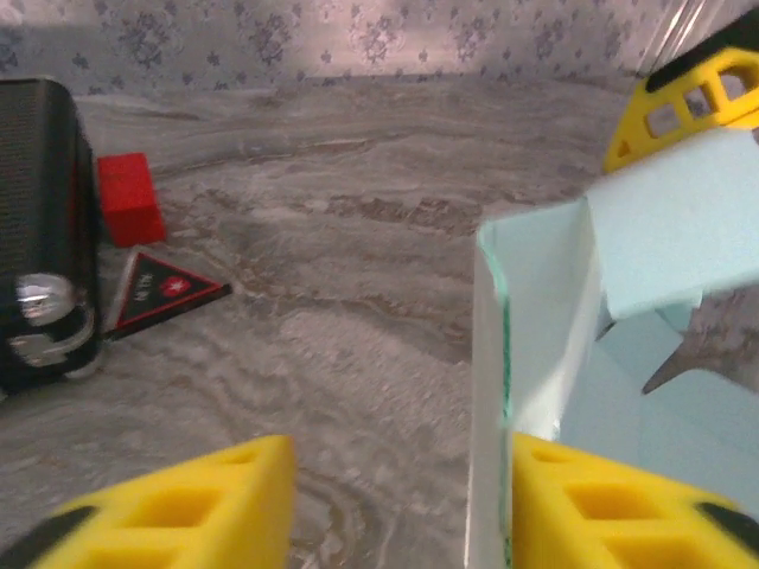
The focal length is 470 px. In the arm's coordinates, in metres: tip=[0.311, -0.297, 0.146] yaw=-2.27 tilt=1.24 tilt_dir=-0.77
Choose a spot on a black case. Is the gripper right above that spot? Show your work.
Black case: pixel (49, 195)
Going straight down, the gripper lands: below the image
Offset right in the image ≈ -0.156 m
Offset up in the image ≈ 0.147 m
Image right, in the arm's axes = (cos(yaw), sin(yaw)) = (cos(-2.27), sin(-2.27)) = (-0.644, -0.765)
Image up, in the arm's axes = (-sin(yaw), cos(yaw)) = (0.765, -0.644)
Move = offset right × image right + offset up × image up = -0.156 × (-0.644, -0.765) + 0.147 × (0.765, -0.644) = (0.213, 0.025) m
New position = tip + move = (0.311, -0.297) + (0.213, 0.025) = (0.524, -0.272) m
Distance to move = √(0.213² + 0.025²) = 0.214 m
Lined up (within 0.02 m)? 0.214 ≥ 0.02, so no
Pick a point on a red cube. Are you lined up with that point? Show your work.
Red cube: pixel (127, 192)
Going straight down, the gripper lands: below the image
Offset right in the image ≈ -0.147 m
Offset up in the image ≈ 0.200 m
Image right, in the arm's axes = (cos(yaw), sin(yaw)) = (cos(-2.27), sin(-2.27)) = (-0.644, -0.765)
Image up, in the arm's axes = (-sin(yaw), cos(yaw)) = (0.765, -0.644)
Move = offset right × image right + offset up × image up = -0.147 × (-0.644, -0.765) + 0.200 × (0.765, -0.644) = (0.248, -0.016) m
New position = tip + move = (0.311, -0.297) + (0.248, -0.016) = (0.559, -0.313) m
Distance to move = √(0.248² + (-0.016)²) = 0.249 m
Lined up (within 0.02 m)? 0.249 ≥ 0.02, so no
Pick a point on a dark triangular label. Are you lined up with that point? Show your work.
Dark triangular label: pixel (159, 291)
Going straight down, the gripper lands: below the image
Offset right in the image ≈ -0.112 m
Offset up in the image ≈ 0.142 m
Image right, in the arm's axes = (cos(yaw), sin(yaw)) = (cos(-2.27), sin(-2.27)) = (-0.644, -0.765)
Image up, in the arm's axes = (-sin(yaw), cos(yaw)) = (0.765, -0.644)
Move = offset right × image right + offset up × image up = -0.112 × (-0.644, -0.765) + 0.142 × (0.765, -0.644) = (0.181, -0.006) m
New position = tip + move = (0.311, -0.297) + (0.181, -0.006) = (0.492, -0.303) m
Distance to move = √(0.181² + (-0.006)²) = 0.181 m
Lined up (within 0.02 m)? 0.181 ≥ 0.02, so no
